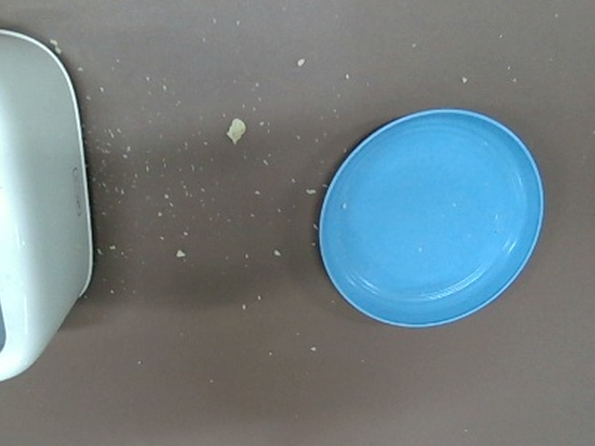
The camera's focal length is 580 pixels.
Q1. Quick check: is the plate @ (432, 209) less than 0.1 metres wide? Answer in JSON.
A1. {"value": false}

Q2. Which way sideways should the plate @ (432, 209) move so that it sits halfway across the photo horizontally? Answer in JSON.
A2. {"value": "left"}

